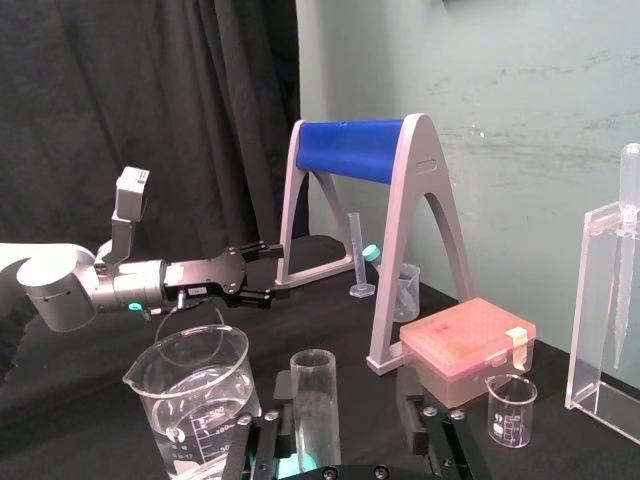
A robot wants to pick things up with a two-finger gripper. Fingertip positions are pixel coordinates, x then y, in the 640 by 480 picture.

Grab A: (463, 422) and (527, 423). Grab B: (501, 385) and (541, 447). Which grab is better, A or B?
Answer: B

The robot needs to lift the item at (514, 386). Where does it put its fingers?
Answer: [[472, 407], [548, 422]]

